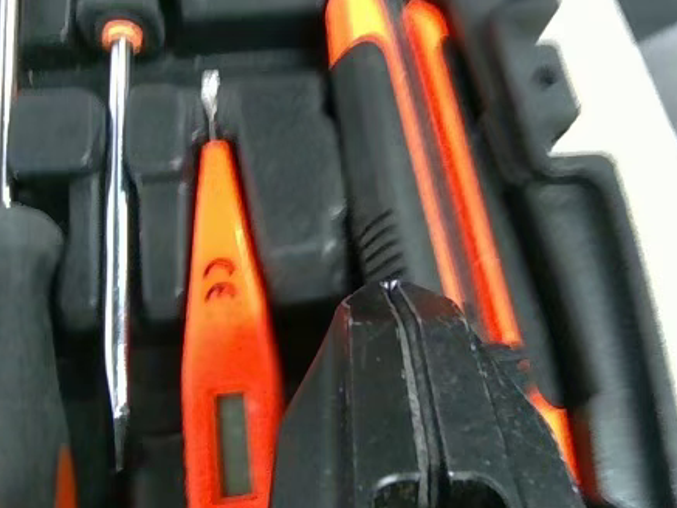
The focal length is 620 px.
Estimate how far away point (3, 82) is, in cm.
12.5
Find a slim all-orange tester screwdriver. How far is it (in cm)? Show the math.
Location: (233, 386)
Endpoints: (185, 346), (274, 346)
Size in the image = 274 - 185 = 89 px
Real size ~ 1.6 cm
Distance from the camera = focal length * real size / size in the image = 620 * 1.6 / 89 = 11.1 cm
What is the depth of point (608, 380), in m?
0.109
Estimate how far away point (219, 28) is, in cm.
14.2
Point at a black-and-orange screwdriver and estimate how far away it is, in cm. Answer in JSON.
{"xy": [419, 206], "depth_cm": 11.3}
